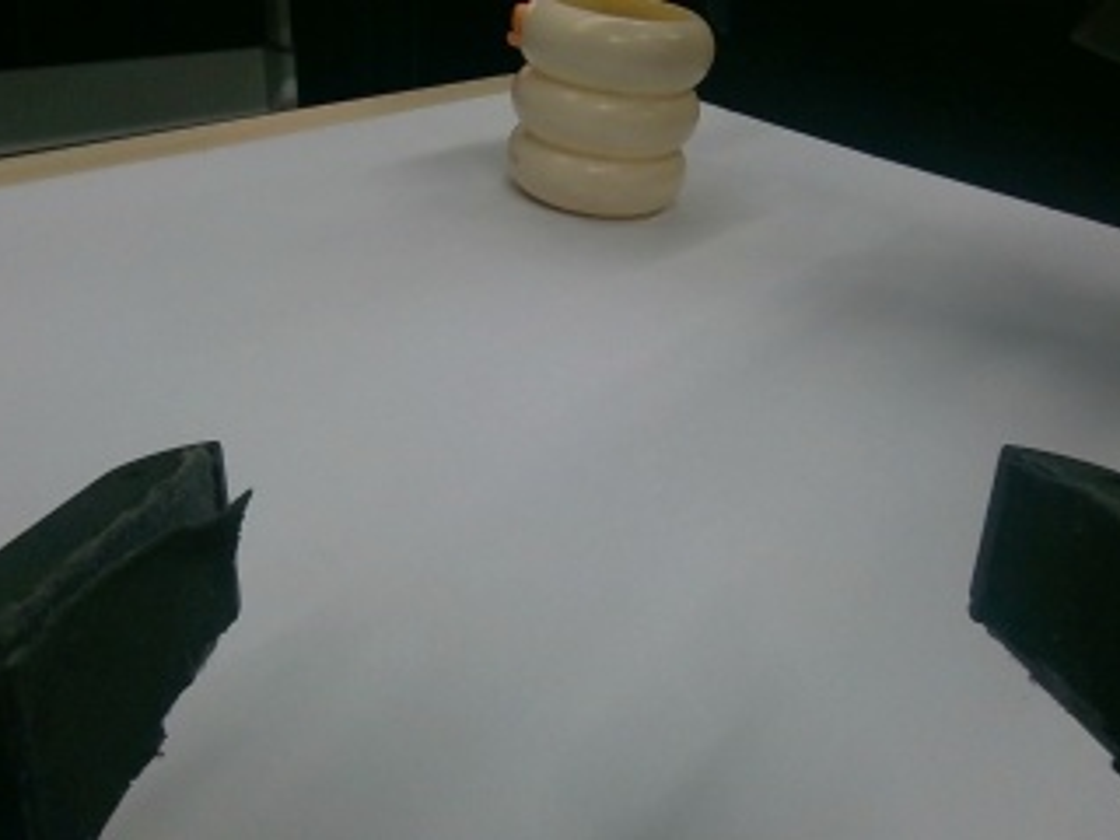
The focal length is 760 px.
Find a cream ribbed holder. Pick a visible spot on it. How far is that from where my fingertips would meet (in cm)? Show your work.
Where the fingertips would meet: pixel (600, 470), depth: about 11.4 cm
Cream ribbed holder: pixel (621, 54), depth: about 35.9 cm
Ahead = object depth - fingertip depth = 35.9 - 11.4 = 24.5 cm
Right of the fingertips: about 3.1 cm
Down from the fingertips: about -18.1 cm
Total distance = sqrt(ahead^2 + right^2 + down^2) = sqrt(24.5^2 + 3.1^2 + (-18.1)^2) = 30.6 cm
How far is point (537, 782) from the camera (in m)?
0.166
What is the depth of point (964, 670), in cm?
20.4
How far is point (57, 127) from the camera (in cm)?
151.3
